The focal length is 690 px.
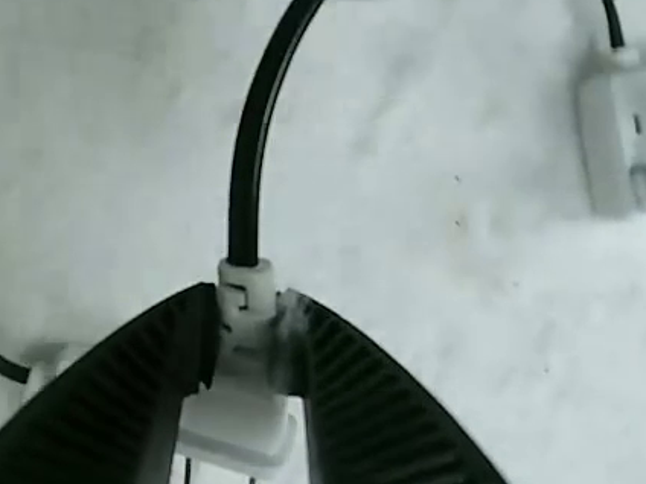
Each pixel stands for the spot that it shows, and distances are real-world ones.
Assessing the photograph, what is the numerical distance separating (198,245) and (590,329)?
13.8 centimetres

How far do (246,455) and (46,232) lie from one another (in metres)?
0.126

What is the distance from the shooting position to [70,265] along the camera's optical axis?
0.730ft

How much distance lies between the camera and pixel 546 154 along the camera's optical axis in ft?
0.794

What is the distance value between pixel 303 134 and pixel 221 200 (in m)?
0.036

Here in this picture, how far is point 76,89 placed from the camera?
22.2 centimetres

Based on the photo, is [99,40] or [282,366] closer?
[282,366]

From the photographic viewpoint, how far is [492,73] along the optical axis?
23.9 cm

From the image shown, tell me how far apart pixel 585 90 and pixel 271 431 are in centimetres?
16.8

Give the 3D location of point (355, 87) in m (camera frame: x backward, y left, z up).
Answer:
(-0.233, -0.011, 0.053)

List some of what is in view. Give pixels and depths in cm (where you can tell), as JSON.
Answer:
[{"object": "white two-prong plug", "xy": [235, 411], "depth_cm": 13.0}, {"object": "black cord", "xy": [279, 84]}, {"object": "outlet socket", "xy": [630, 136], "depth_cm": 22.5}]

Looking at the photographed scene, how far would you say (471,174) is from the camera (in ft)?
0.784

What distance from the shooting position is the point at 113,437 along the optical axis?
9.1 cm

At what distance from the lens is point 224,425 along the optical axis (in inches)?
5.13

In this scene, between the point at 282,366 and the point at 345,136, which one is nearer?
the point at 282,366

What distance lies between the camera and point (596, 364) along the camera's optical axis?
0.246m

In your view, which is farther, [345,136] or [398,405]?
[345,136]

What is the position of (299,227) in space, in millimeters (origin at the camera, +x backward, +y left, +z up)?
(-232, 8, 5)
